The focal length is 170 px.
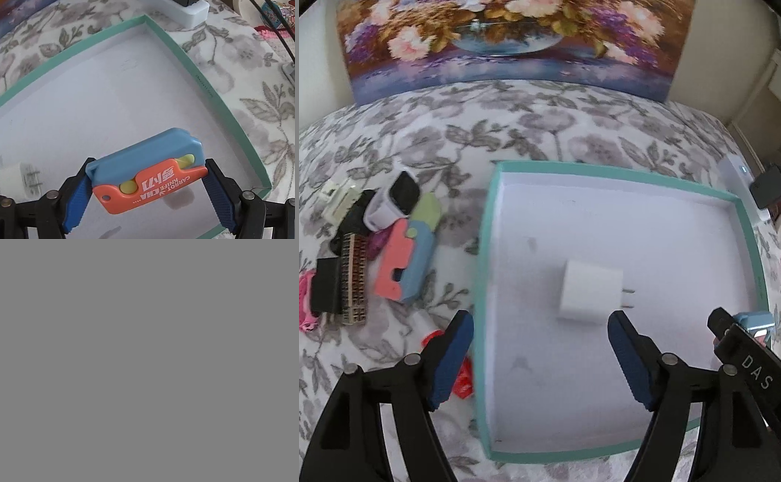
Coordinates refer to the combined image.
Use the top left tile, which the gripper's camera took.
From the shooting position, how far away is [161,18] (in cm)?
22.0

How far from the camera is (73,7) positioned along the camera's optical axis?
0.815 ft

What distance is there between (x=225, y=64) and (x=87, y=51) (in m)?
0.170

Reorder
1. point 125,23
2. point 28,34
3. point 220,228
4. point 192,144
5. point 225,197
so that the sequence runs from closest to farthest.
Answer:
point 225,197 → point 192,144 → point 220,228 → point 125,23 → point 28,34

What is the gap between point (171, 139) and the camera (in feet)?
0.313

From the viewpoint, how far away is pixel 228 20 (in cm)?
21.7

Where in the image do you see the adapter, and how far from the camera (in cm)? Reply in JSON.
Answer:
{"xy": [15, 178], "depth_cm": 12.8}

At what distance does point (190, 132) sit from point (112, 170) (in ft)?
0.316

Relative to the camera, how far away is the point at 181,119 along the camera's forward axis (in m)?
0.168

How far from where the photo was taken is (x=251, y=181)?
5.55 inches

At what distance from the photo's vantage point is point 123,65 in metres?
0.191

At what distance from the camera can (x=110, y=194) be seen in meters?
0.090

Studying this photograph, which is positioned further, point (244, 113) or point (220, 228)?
point (244, 113)

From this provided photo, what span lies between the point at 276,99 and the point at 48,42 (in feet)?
1.108

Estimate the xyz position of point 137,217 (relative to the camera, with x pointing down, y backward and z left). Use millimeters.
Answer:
(91, -141, 9)

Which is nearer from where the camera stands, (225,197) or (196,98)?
(225,197)

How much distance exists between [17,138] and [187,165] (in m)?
0.201

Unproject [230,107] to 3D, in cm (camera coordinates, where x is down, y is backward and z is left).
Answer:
(-1.2, -17.2, -9.0)
